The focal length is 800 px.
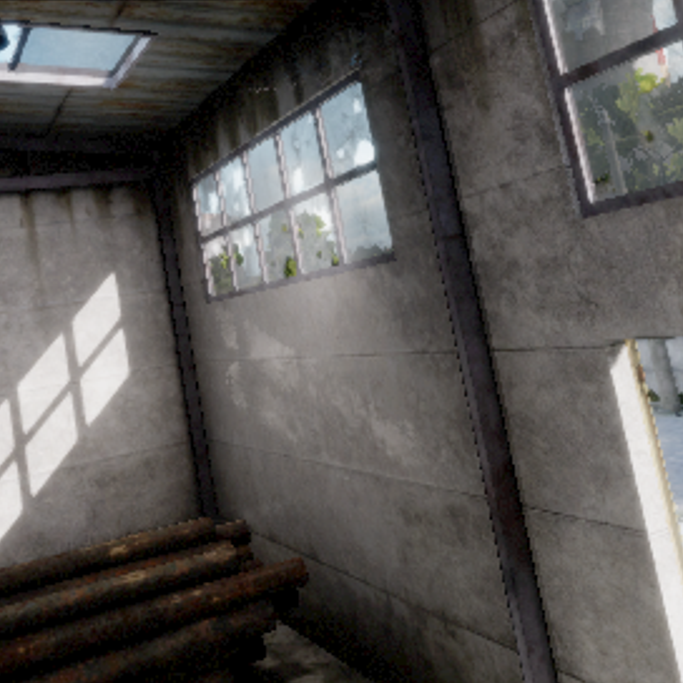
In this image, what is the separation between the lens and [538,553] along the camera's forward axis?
757 centimetres

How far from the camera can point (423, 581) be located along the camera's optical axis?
919 centimetres

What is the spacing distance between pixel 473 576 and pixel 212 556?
3.26m

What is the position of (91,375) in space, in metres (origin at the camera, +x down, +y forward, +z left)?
(0.56, 13.49, 4.31)

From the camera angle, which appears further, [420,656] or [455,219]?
[420,656]

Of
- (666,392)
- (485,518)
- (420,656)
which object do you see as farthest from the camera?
(666,392)

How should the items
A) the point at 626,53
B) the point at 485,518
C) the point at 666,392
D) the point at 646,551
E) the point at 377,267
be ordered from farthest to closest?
the point at 666,392 → the point at 377,267 → the point at 485,518 → the point at 646,551 → the point at 626,53

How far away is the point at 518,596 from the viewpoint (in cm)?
758

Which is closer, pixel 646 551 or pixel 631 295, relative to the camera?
pixel 631 295

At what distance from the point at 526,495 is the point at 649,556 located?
1180 mm

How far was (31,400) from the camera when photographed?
13.0 meters

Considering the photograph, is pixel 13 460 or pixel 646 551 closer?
pixel 646 551

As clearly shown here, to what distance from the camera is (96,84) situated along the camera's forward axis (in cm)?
1061

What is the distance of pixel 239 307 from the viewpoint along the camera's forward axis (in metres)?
12.1

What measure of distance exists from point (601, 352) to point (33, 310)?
31.6 ft

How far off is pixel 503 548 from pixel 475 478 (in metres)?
0.74

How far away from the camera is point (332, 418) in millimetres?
10232

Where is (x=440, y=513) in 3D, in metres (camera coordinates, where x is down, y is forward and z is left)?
(1.63, 8.68, -0.89)

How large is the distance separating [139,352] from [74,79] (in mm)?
5196

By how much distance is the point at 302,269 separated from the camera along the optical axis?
10417mm

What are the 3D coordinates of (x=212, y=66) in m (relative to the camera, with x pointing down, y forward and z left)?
(-3.79, 10.52, 1.78)

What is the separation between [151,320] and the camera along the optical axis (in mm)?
14055

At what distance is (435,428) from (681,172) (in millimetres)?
25321
